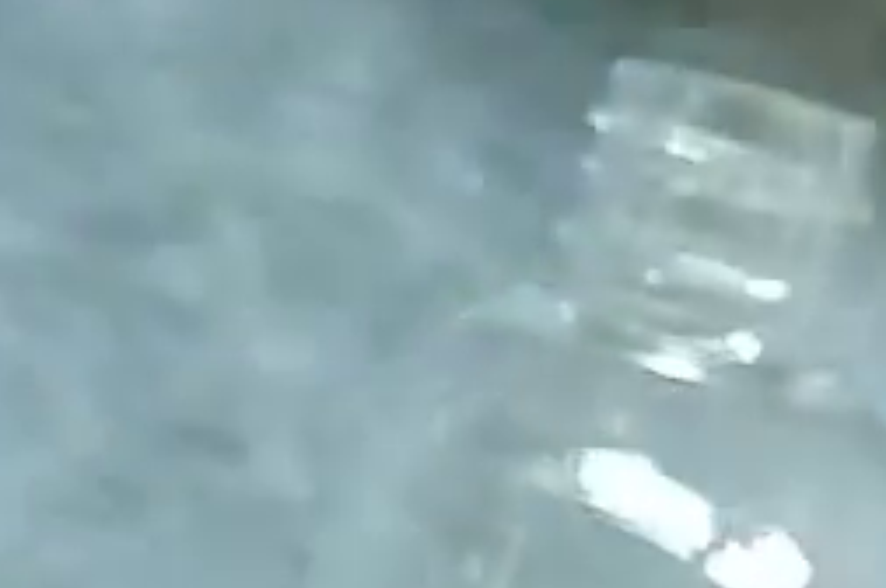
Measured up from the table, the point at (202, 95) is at 0.0 inches.
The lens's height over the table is 5.7 inches.
